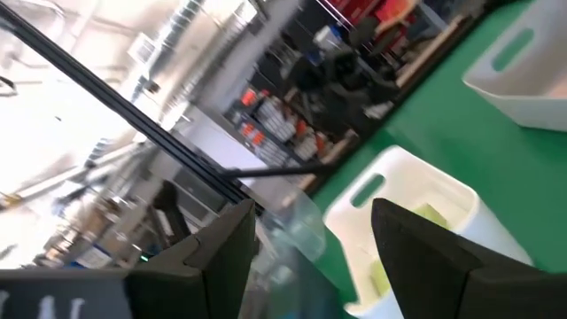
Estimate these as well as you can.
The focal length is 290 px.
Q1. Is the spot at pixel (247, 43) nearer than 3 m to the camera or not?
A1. no

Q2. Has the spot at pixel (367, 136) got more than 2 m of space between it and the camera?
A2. no

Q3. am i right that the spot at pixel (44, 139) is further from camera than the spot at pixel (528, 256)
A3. yes

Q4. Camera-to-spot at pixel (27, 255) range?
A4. around 2.886 m

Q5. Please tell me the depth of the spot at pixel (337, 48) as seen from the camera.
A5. around 0.499 m

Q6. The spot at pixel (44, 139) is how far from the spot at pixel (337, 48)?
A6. around 3.753 m

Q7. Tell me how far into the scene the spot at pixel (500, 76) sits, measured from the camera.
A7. around 0.330 m

